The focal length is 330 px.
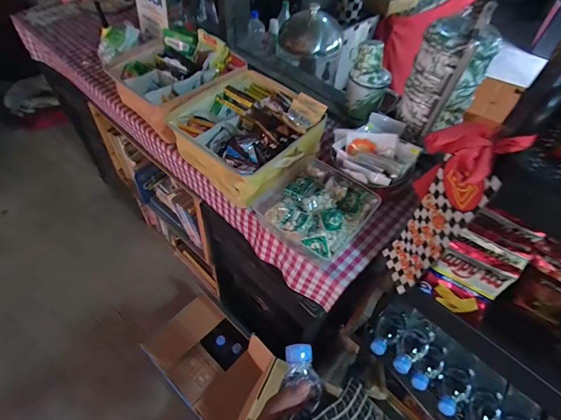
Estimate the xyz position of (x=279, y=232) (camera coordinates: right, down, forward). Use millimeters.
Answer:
(-3, 46, 685)

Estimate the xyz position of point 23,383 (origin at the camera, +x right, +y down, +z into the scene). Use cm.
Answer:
(-100.4, 67.8, 129.7)

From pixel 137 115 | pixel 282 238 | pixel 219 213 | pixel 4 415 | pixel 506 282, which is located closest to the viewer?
pixel 506 282

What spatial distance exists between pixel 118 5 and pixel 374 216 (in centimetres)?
140.8

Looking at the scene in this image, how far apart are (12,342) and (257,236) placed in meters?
1.470

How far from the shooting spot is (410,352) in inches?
28.64

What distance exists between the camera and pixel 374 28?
193.2 centimetres

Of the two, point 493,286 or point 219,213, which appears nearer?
point 493,286

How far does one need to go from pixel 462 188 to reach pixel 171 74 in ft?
2.540

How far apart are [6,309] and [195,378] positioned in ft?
3.257

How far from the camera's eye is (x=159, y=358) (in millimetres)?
1119

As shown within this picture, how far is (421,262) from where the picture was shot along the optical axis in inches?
21.52

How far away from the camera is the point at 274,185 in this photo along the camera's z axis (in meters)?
0.742

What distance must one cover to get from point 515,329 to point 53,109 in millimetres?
2648

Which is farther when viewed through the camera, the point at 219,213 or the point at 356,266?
the point at 219,213

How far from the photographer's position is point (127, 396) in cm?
134.5

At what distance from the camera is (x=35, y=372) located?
1.316 metres

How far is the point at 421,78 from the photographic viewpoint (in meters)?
0.707

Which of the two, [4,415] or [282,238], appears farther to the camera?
[4,415]

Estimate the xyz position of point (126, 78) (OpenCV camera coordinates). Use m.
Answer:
(-0.425, -0.363, 0.917)

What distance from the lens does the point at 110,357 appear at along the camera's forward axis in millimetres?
1384

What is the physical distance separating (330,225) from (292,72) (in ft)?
1.939

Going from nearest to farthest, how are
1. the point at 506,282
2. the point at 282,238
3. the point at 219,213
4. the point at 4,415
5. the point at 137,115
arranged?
the point at 506,282 < the point at 282,238 < the point at 219,213 < the point at 137,115 < the point at 4,415
